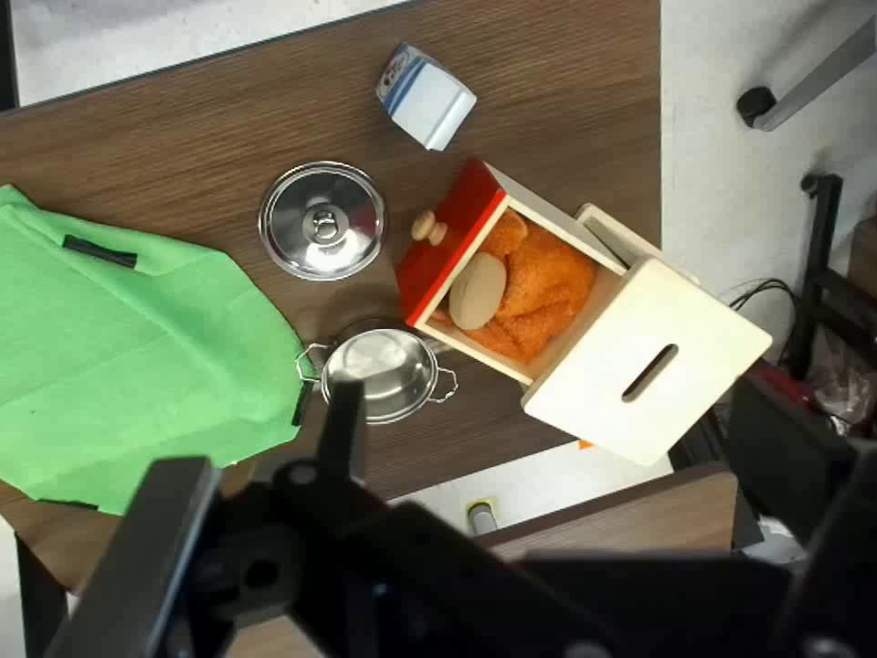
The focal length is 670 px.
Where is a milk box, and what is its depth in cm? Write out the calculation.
Pixel: (425, 101)
Edges: (398, 126), (444, 68)
Apparent size = √((444 - 398)² + (126 - 68)²) = 74 px
Real size ≈ 4.3 cm
Depth = focal length × real size / apparent size = 670 × 4.3 / 74 = 38.9 cm
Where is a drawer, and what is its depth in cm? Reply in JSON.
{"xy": [427, 273], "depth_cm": 47.3}
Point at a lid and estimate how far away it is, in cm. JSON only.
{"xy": [322, 222], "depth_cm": 50.4}
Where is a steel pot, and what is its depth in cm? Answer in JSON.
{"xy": [378, 366], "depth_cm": 58.5}
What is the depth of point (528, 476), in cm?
168.9
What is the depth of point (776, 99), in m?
1.373
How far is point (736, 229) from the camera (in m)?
1.539
